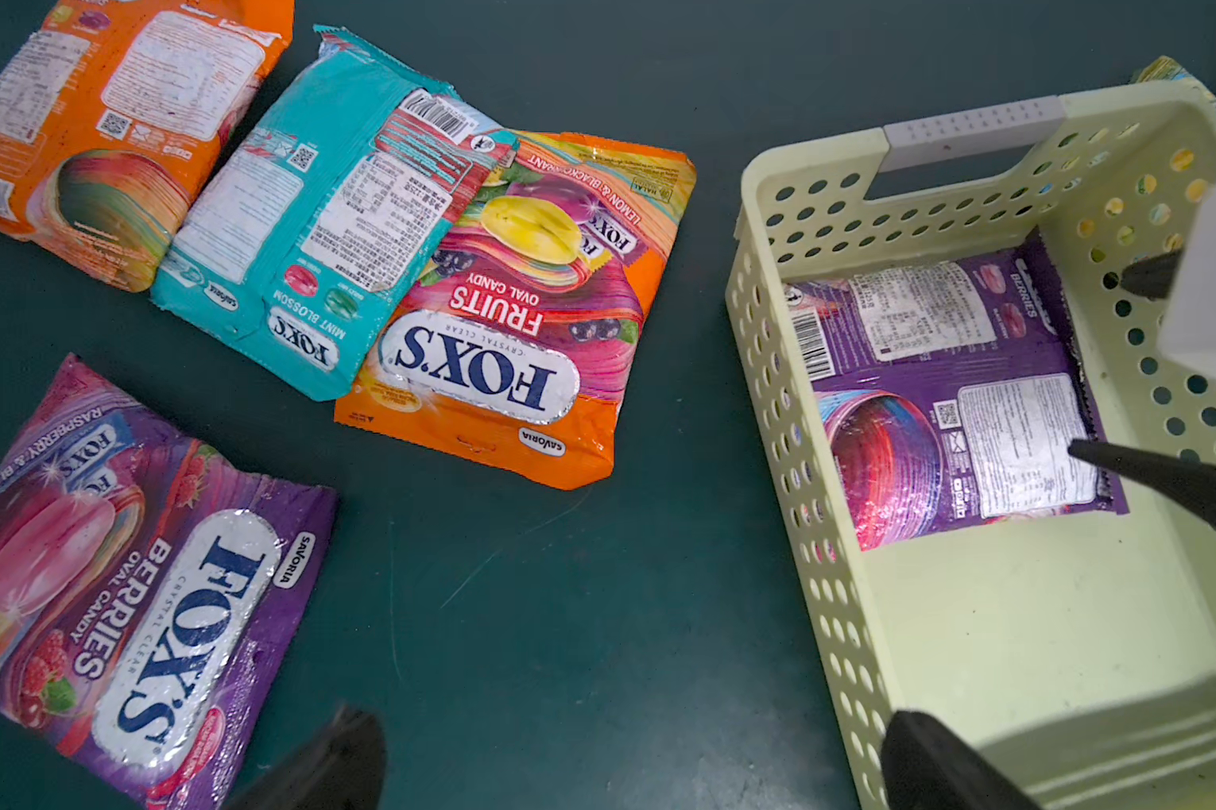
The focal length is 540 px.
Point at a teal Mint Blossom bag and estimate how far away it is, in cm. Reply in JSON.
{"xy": [309, 225], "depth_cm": 25.5}
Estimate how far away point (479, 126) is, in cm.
27.2
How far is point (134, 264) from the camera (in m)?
0.26
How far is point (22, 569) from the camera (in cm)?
21.8
